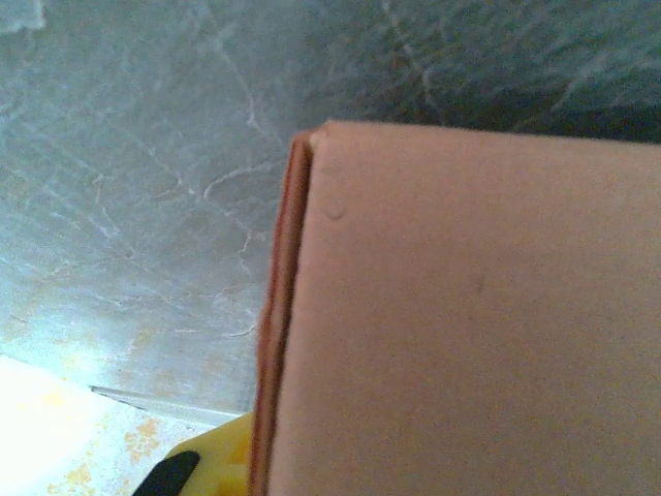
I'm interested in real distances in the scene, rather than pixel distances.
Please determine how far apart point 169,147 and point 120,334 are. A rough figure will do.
about 16 cm

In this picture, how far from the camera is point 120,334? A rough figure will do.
about 19 cm

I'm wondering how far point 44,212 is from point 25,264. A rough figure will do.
about 5 cm

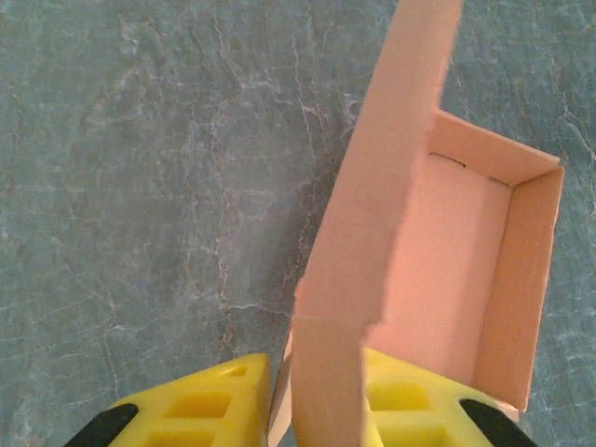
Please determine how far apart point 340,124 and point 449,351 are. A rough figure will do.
about 16 cm

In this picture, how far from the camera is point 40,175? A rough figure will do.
about 21 cm

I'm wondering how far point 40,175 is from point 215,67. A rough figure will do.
about 13 cm

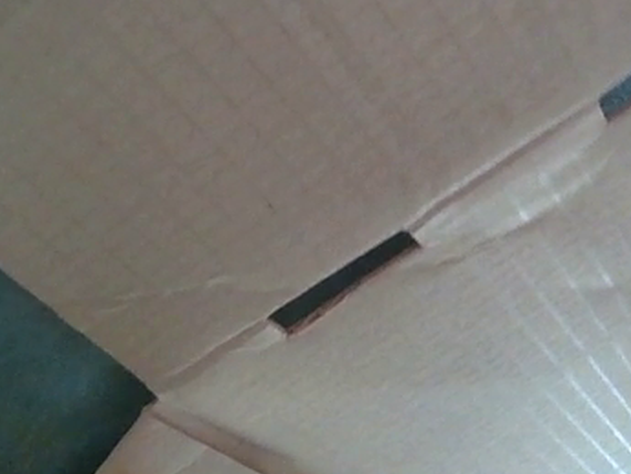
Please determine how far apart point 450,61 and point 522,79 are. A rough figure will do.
about 1 cm

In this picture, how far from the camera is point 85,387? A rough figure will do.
about 9 cm

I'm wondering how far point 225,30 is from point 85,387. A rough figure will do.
about 5 cm

